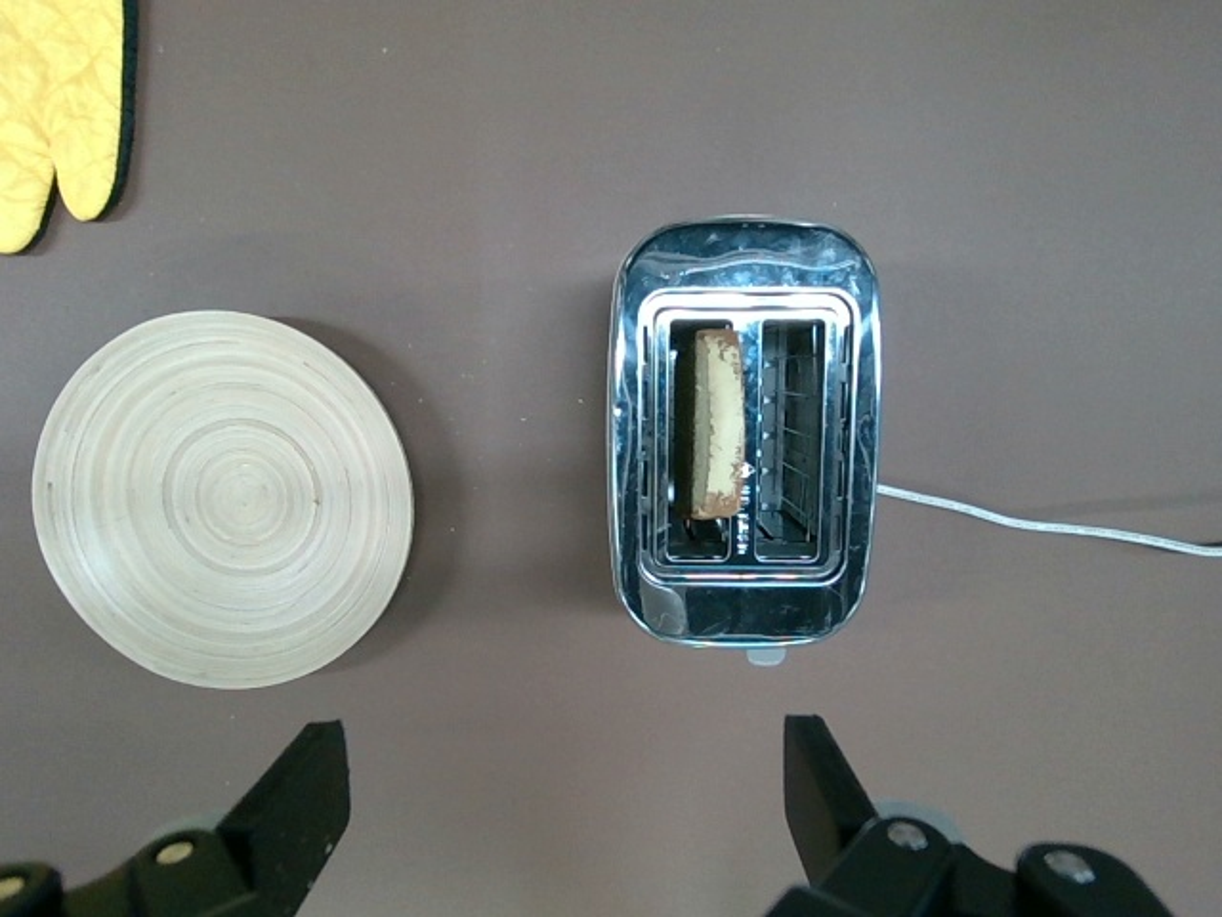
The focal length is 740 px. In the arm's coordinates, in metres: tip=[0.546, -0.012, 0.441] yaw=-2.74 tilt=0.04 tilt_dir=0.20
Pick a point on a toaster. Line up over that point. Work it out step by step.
Toaster: pixel (747, 597)
Going straight down, the gripper lands at: (612, 513)
Error right in the picture ≈ 0.079 m
Error up in the picture ≈ -0.050 m
Picture right, in the arm's axes = (cos(yaw), sin(yaw)) = (cos(-2.74), sin(-2.74)) = (-0.920, -0.391)
Picture up, in the arm's axes = (-sin(yaw), cos(yaw)) = (0.391, -0.920)
Move = error right × picture right + error up × picture up = 0.079 × (-0.920, -0.391) + (-0.050) × (0.391, -0.920) = (-0.092, 0.015) m
New position = tip + move = (0.546, -0.012) + (-0.092, 0.015) = (0.454, 0.003) m
Distance to move = √((-0.092)² + 0.015²) = 0.093 m
Already lined up (within 0.02 m)? 0.093 ≥ 0.02, so no
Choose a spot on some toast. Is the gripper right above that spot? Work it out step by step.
Toast: pixel (715, 421)
Going straight down, the gripper lands at: (612, 513)
Error right in the picture ≈ 0.058 m
Error up in the picture ≈ 0.055 m
Picture right, in the arm's axes = (cos(yaw), sin(yaw)) = (cos(-2.74), sin(-2.74)) = (-0.920, -0.391)
Picture up, in the arm's axes = (-sin(yaw), cos(yaw)) = (0.391, -0.920)
Move = error right × picture right + error up × picture up = 0.058 × (-0.920, -0.391) + 0.055 × (0.391, -0.920) = (-0.032, -0.073) m
New position = tip + move = (0.546, -0.012) + (-0.032, -0.073) = (0.514, -0.085) m
Distance to move = √((-0.032)² + (-0.073)²) = 0.080 m
Lined up (within 0.02 m)? 0.080 ≥ 0.02, so no
